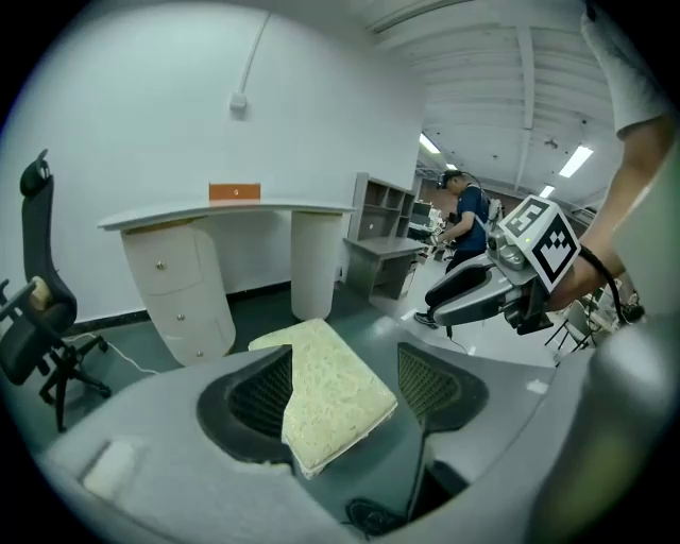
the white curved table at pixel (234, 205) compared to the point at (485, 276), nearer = the point at (485, 276)
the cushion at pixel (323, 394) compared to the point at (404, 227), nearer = the cushion at pixel (323, 394)
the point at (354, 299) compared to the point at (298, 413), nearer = the point at (298, 413)
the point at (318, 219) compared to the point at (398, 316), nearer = the point at (318, 219)
